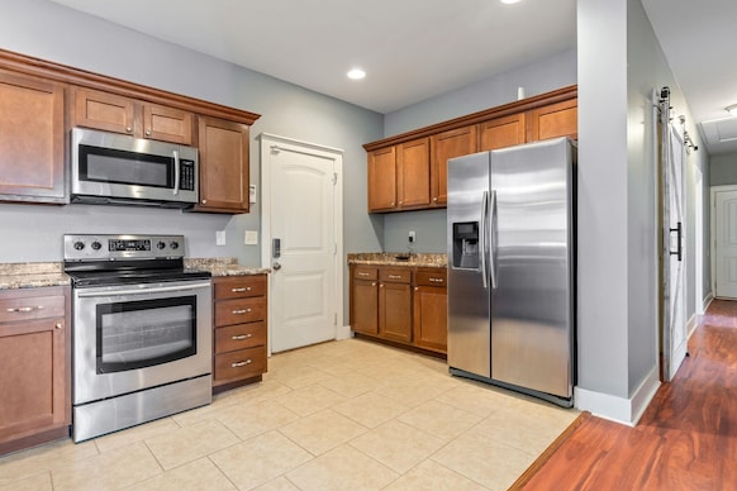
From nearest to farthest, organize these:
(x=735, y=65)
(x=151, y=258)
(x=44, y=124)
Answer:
(x=44, y=124)
(x=151, y=258)
(x=735, y=65)

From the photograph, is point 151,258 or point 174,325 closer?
point 174,325

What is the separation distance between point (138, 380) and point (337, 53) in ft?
9.85

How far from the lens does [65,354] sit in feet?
7.07

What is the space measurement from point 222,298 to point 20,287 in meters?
1.14

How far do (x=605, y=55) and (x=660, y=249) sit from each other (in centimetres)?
170

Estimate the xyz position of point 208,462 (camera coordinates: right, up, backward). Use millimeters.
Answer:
(-824, -1116, -1970)

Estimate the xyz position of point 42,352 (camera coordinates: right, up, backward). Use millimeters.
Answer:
(-1789, -587, -2087)

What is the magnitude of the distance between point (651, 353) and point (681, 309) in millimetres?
1348

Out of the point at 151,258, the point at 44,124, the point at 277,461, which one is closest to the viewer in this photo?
the point at 277,461

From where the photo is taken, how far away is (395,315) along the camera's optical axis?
4103mm

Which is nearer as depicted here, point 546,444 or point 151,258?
point 546,444

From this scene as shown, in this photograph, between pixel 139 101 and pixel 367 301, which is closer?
pixel 139 101

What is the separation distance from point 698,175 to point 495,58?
13.2 ft

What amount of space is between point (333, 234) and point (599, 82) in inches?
112

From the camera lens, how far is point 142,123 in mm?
2791

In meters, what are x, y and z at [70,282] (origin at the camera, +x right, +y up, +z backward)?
(-1.71, -0.21, -2.19)

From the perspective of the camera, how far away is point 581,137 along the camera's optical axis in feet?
8.76

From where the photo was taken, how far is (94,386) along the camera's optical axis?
2219 millimetres

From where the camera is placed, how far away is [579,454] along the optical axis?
2.10 metres

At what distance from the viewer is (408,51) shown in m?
3.49

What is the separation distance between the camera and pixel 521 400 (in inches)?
110

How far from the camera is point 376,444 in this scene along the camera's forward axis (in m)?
2.17
